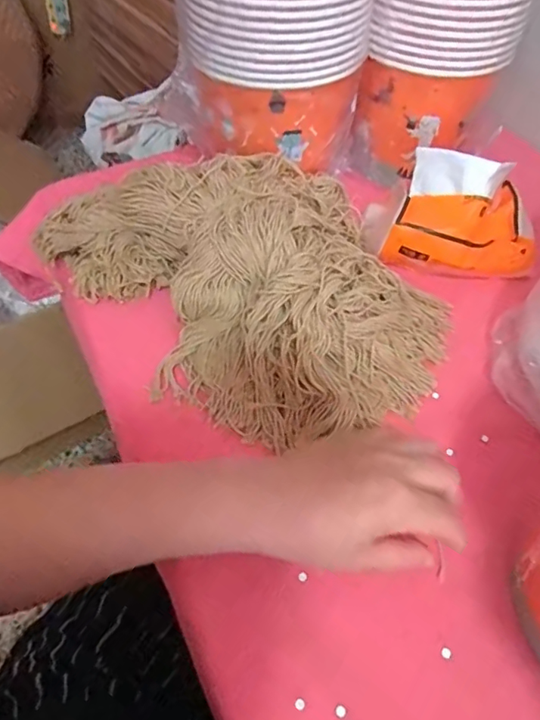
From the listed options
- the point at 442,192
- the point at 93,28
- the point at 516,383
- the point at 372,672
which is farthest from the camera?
the point at 93,28

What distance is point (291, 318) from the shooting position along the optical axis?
1.207 feet

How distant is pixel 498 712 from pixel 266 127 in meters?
0.47

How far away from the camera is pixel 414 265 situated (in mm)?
483

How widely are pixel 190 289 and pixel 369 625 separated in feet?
0.90

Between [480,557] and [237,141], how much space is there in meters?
0.42

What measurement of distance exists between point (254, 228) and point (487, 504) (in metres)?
0.26

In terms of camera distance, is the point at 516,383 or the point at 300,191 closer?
the point at 516,383

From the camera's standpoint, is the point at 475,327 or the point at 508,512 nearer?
the point at 508,512

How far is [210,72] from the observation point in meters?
0.44

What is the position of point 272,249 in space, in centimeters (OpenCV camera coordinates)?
(0.2, -8.4, 38.1)

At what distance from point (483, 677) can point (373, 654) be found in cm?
6.3

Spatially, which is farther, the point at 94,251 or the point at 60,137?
the point at 60,137

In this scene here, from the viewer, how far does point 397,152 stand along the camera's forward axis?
21.77 inches

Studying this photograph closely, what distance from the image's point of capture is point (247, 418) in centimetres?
38.1

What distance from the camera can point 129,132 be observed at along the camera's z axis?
1011 mm

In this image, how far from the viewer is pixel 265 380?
38.2 cm

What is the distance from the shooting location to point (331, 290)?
0.39 meters

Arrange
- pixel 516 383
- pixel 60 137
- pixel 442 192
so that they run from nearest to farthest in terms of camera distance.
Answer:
pixel 516 383 < pixel 442 192 < pixel 60 137

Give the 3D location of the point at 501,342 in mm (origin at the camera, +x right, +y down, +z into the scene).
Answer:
(194, -14, 422)

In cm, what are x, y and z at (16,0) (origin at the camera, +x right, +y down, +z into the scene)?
(-77.3, -109.6, 153.5)

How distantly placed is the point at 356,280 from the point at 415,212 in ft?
0.33

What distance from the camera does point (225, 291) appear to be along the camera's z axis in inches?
16.01
